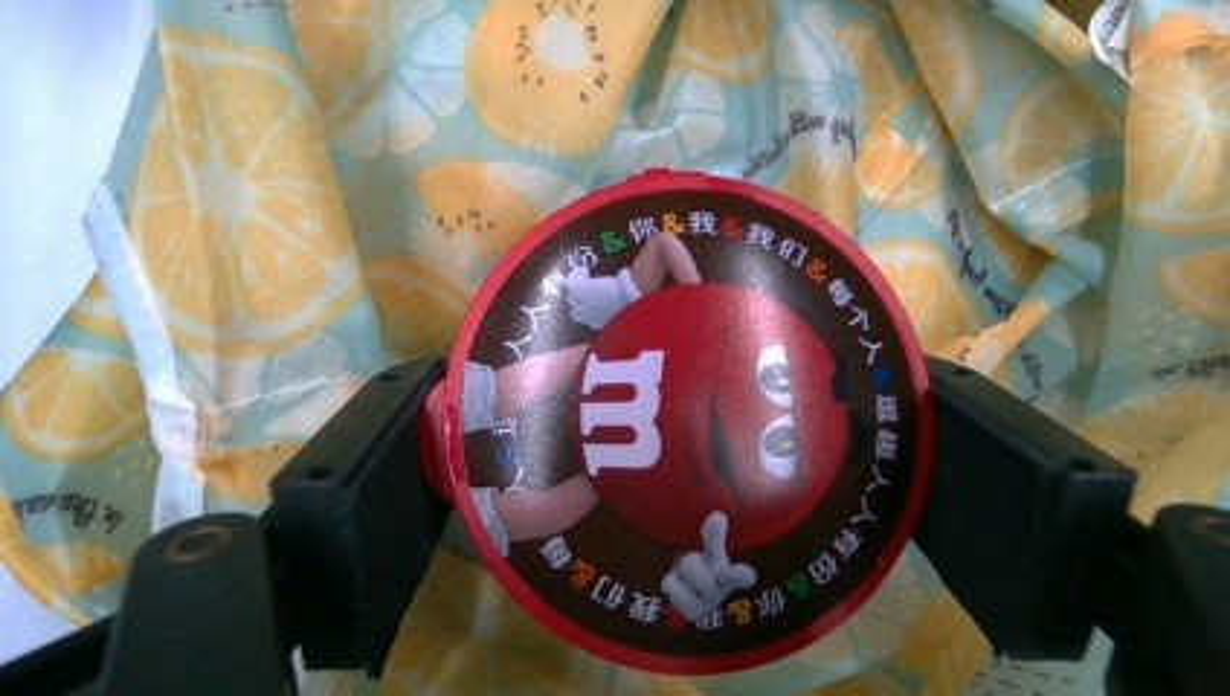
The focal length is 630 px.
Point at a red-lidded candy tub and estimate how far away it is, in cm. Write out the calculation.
Pixel: (683, 421)
Edge pixels: (513, 249), (864, 600)
Apparent span = sqrt((864 - 513)^2 + (600 - 249)^2) = 496 px
True span ≈ 6.5 cm
Distance from the camera = focal length * true span / apparent span = 630 * 6.5 / 496 = 8.3 cm
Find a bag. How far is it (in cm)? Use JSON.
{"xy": [926, 175], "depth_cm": 16.3}
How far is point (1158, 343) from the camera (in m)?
0.14
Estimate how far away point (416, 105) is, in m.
0.14
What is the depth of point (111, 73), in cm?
15.0
